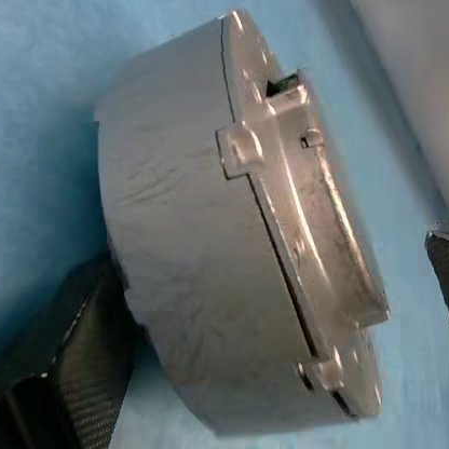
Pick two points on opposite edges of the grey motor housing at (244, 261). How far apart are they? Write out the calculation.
Physical size ≈ 8.5 cm
Edge pixels: (172, 40), (299, 428)
Size in the image = √((299 − 172)² + (428 − 40)²) = 408 px
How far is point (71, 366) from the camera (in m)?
0.065
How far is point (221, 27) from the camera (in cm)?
9.1
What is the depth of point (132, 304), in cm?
7.4
